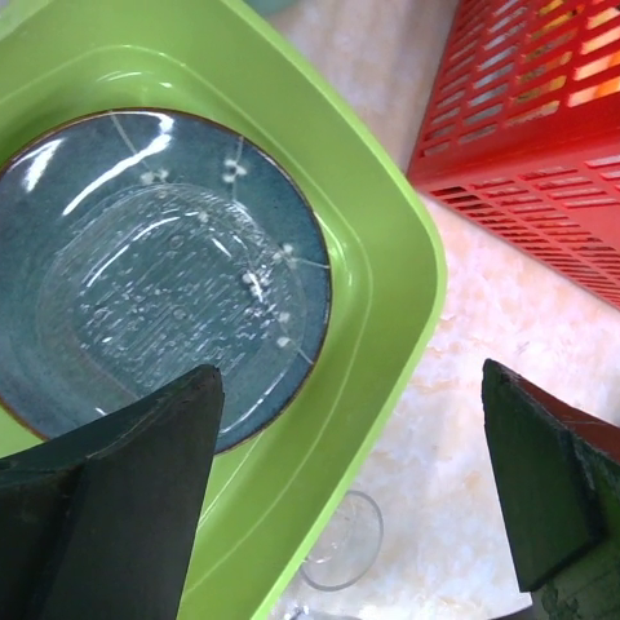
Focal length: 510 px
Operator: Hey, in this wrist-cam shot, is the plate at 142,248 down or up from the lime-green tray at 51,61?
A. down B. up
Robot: A
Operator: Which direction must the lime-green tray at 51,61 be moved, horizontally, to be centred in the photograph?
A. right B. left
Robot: A
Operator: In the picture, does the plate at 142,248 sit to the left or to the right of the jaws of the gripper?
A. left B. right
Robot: A
